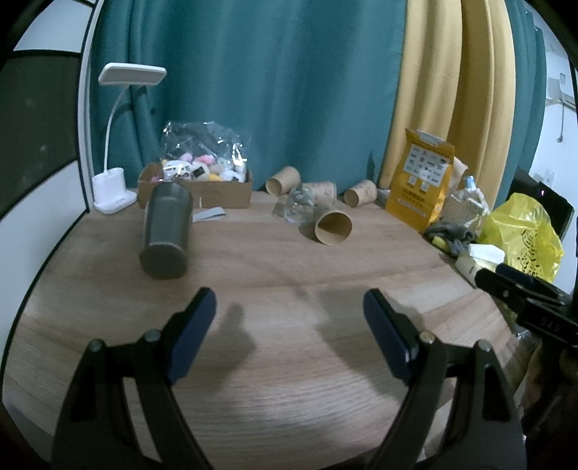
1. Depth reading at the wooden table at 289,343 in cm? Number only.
23.9
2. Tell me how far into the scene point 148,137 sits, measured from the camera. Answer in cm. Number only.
41.3
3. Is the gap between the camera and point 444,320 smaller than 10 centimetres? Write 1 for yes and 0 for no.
0
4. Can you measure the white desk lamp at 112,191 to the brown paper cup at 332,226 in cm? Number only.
51.6
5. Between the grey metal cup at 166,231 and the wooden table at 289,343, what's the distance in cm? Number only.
21.1
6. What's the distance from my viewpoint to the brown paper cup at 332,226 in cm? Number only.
46.6
